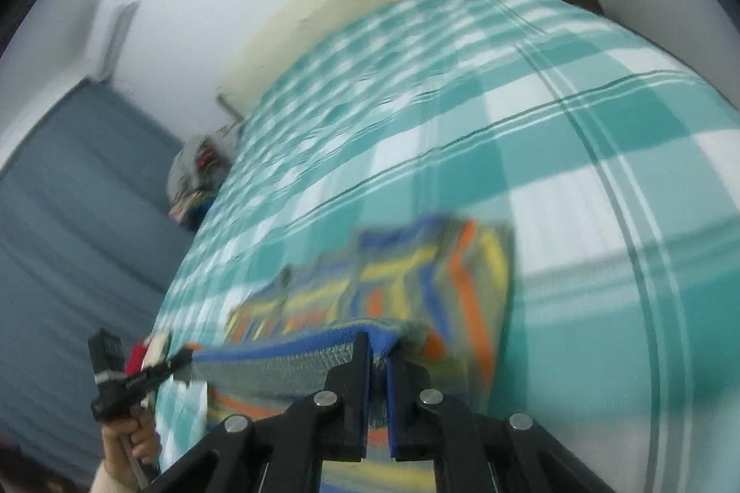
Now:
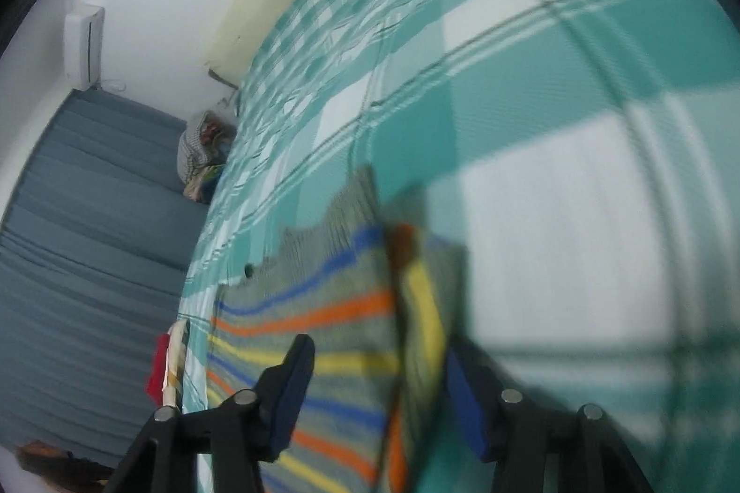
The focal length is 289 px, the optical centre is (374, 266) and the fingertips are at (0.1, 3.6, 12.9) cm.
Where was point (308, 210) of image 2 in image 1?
[373, 217]
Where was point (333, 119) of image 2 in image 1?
[390, 155]
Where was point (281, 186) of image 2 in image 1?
[331, 203]
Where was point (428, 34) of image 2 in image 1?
[472, 105]
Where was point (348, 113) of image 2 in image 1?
[406, 153]
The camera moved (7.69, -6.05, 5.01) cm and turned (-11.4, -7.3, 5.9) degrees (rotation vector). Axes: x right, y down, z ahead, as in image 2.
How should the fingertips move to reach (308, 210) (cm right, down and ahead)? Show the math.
Match in image 1: (373, 217)
Lens distortion: small
With the camera's turn undone = (373, 217) rotated by (11.4, 7.3, -5.9) degrees = (403, 153)
Parallax in x = 403 − 308 = 95 px
Pixels from centre = 403 − 374 = 29 px
Depth = (focal length × move right − pixels from centre × move ahead) ÷ parallax = (289 × 7.69 − 29 × 5.01) ÷ 95 = (2222.41 − 145.29) ÷ 95 = 2077.12 ÷ 95 = 21.9 cm
Right of the camera ≈ -5.2 cm
Down from the camera ≈ -4.4 cm
Offset = (right, down, depth) − fingertips = (-5.2, -4.4, 21.9) − (0.1, 3.6, 12.9) = (-5.3, -8.0, 9.0) cm
If I closed now, would that point be between the fingertips? no
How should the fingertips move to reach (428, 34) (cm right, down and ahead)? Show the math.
Match in image 1: (472, 105)
Lens distortion: too large to triangulate
Depth ≈ 16.0 cm
Right of the camera ≈ 4.0 cm
Down from the camera ≈ -17.2 cm
Offset = (right, down, depth) − fingertips = (4.0, -17.2, 16.0) − (0.1, 3.6, 12.9) = (3.9, -20.8, 3.1) cm
If I closed now, would that point be between the fingertips? no
